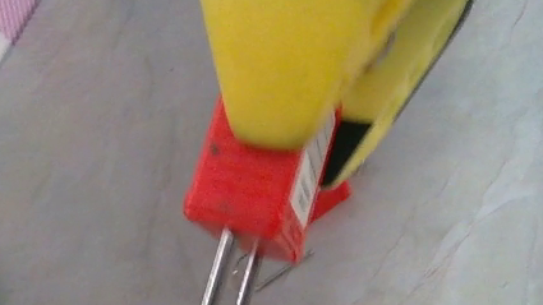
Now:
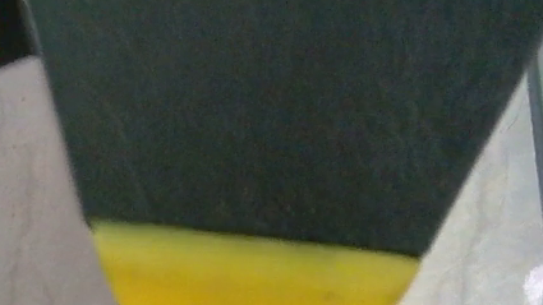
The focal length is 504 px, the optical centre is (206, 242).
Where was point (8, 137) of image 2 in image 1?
[155, 103]
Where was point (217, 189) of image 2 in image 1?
out of view
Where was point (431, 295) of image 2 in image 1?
out of view
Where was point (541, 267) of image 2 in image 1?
out of view
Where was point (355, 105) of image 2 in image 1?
out of view
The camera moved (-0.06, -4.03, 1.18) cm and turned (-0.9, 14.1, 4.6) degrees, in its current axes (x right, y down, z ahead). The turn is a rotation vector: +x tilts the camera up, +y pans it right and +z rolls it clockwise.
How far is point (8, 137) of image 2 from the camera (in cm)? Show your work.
Match in image 1: (155, 103)
Lens distortion: small
With the camera's turn undone = (155, 103) rotated by (0.9, -14.1, -4.6) degrees = (11, 96)
Parallax in y = 96 - 137 = -41 px
Pixels from centre = 96 - 242 = -146 px
Depth = (focal length * move down - pixels from centre * move ahead) / parallax = (504 * (-4.03) - (-146) * 1.18) / (-41) = (-2031.12 - (-172.28)) / (-41) = -1858.84 / (-41) = 45.3 cm
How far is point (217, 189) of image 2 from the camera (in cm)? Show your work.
Match in image 1: out of view, so can't triangulate
Depth by eye: about 5.0 cm
